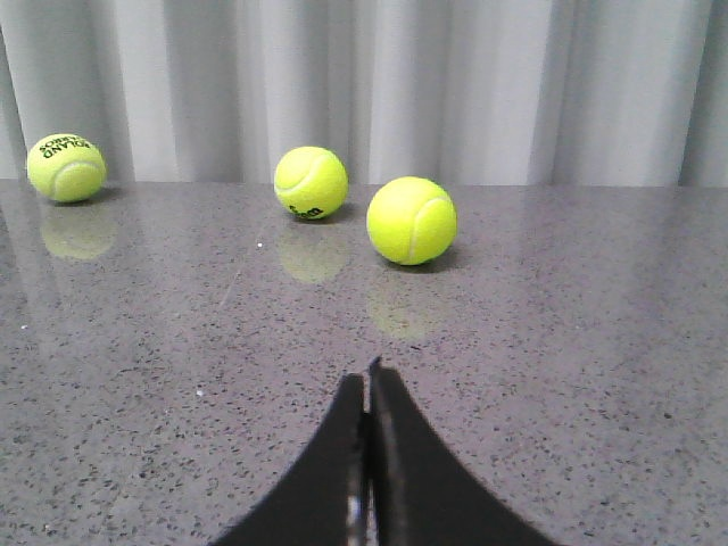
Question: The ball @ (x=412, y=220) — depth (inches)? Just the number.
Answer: 15.6

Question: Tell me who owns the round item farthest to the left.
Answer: Can't tell from the photo.

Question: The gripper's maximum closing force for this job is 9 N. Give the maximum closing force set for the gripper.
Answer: 9 N

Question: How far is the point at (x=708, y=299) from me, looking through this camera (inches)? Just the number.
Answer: 15.1

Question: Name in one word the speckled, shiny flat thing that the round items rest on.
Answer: Countertop

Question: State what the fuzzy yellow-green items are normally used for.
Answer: Playing tennis

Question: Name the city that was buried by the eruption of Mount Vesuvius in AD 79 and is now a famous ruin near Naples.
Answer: Pompeii was buried by the eruption of Mount Vesuvius in AD 79.

